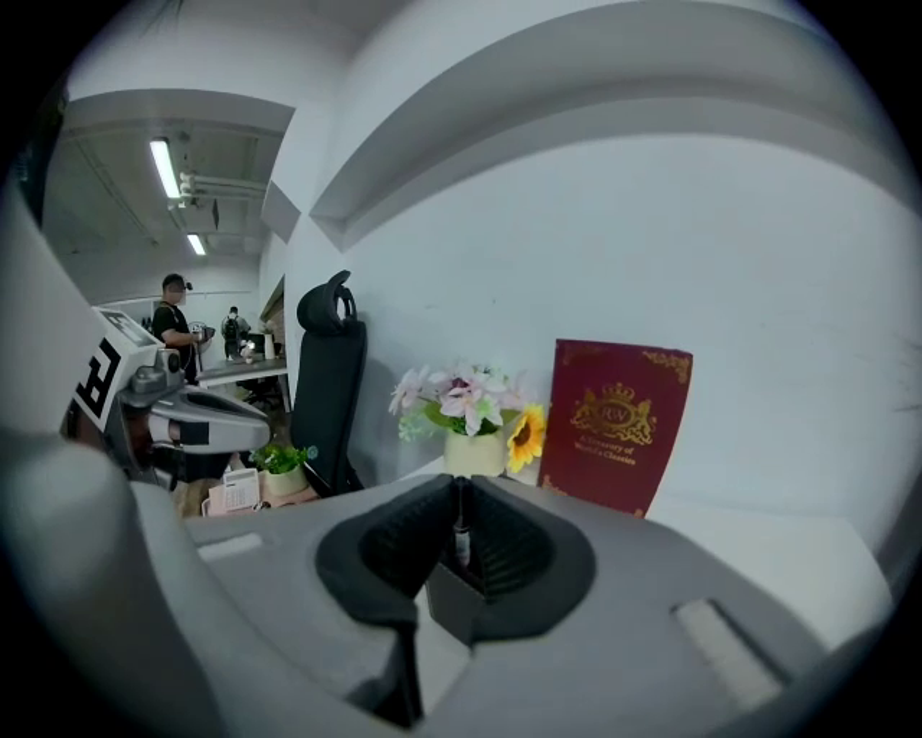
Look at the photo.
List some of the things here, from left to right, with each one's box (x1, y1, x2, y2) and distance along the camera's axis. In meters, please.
1. green potted plant: [251, 444, 308, 497], 0.496 m
2. flower pot: [264, 467, 308, 497], 0.507 m
3. black office chair: [291, 271, 367, 496], 0.546 m
4. flower pot: [444, 432, 506, 477], 0.311 m
5. dark red book: [539, 340, 693, 516], 0.217 m

